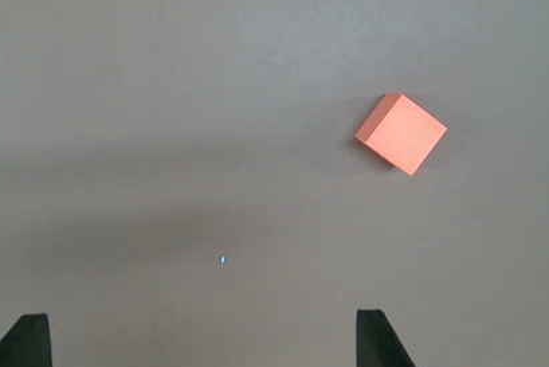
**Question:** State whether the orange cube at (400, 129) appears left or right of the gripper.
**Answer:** Hmm, right.

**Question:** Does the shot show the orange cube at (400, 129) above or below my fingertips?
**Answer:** In the shot, the orange cube at (400, 129) is above the fingertips.

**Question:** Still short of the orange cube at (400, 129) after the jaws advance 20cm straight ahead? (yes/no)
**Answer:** yes

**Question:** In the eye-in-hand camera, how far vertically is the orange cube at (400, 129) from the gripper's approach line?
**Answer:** Shift 1.9cm up to line up.

